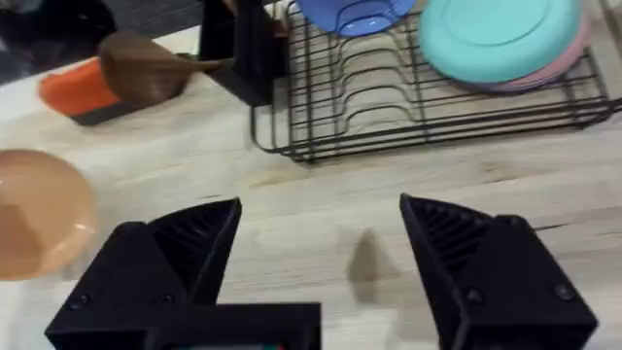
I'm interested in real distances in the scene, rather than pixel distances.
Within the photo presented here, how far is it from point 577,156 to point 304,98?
34.1 centimetres

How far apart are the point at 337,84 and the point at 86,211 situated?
0.431 m

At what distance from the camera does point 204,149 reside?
0.538 m

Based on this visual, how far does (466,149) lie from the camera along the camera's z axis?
429mm

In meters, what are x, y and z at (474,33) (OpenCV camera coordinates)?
(0.182, -0.156, 0.406)

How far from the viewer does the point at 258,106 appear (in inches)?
19.37

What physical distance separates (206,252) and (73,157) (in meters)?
0.596

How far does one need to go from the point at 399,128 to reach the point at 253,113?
0.707ft

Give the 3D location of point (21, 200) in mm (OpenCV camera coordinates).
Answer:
(-443, 47, 535)

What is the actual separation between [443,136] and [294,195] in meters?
0.204

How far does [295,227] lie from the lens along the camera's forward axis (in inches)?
18.04

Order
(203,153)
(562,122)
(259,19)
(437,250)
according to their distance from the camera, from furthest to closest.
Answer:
(203,153) > (259,19) > (562,122) > (437,250)

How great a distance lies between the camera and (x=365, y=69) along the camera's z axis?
0.503m

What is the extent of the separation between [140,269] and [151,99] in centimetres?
25.8

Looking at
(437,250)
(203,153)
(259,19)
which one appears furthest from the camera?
(203,153)

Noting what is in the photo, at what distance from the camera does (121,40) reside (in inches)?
12.95

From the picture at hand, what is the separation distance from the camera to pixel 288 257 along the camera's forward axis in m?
0.449

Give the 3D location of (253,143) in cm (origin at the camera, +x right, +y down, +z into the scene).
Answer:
(-9.0, -3.9, 51.7)

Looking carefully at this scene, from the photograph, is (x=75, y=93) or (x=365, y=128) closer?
(x=365, y=128)

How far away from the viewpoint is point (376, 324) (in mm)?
396

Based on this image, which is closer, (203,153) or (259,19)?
(259,19)

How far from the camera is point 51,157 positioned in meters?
0.539
